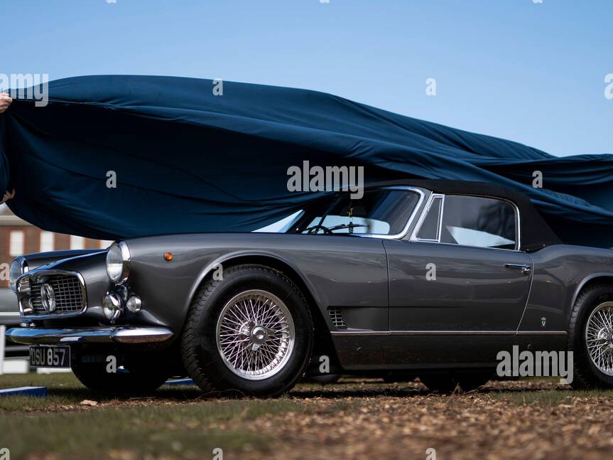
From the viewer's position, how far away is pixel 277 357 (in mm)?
5785

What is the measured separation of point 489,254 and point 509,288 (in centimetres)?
29

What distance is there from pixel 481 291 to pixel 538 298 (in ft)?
1.82

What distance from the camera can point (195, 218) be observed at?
23.7ft

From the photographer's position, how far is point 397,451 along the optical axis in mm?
3182

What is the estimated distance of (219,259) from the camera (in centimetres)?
561

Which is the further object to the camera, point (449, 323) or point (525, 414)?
point (449, 323)

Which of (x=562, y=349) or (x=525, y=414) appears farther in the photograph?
(x=562, y=349)

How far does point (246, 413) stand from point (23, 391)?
9.56 ft

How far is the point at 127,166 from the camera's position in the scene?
7064 millimetres

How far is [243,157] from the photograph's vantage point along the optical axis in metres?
7.15

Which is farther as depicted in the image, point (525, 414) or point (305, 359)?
point (305, 359)

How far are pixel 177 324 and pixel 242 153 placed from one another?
1.99 m

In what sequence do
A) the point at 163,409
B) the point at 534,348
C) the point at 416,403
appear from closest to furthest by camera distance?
the point at 163,409 < the point at 416,403 < the point at 534,348

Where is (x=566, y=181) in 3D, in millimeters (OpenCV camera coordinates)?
(2285, -424, 8168)

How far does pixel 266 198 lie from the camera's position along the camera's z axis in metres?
7.33

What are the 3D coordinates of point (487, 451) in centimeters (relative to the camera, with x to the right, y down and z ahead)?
(63, 76, 323)

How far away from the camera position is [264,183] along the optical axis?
7.30 metres

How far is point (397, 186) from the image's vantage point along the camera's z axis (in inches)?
270

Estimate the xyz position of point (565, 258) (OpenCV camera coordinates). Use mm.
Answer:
(1960, 215, 7057)

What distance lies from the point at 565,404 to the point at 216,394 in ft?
6.75

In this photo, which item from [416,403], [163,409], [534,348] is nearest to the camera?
[163,409]

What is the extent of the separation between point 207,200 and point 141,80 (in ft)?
3.40
